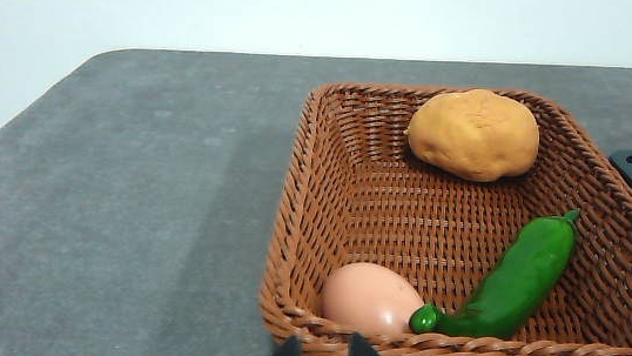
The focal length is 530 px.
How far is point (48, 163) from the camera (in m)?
0.429
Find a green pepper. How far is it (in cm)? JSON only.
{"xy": [511, 281], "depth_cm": 27.2}
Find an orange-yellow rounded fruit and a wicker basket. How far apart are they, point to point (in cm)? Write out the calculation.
Orange-yellow rounded fruit: pixel (472, 134), depth ≈ 37.0 cm
Wicker basket: pixel (329, 175), depth ≈ 35.2 cm
Difference across the image ≈ 10.4 cm
Depth difference = 37.0 - 35.2 = 1.8 cm
Total distance = sqrt(difference across the image^2 + depth difference^2) = sqrt(10.4^2 + 1.8^2) = 10.6 cm
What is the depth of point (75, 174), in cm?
41.8
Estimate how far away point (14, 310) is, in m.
0.291
